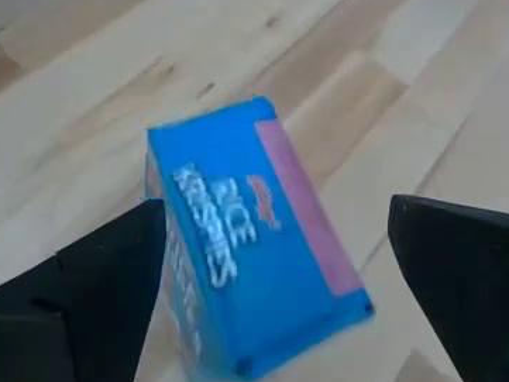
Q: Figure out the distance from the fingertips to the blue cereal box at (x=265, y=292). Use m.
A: 0.020 m
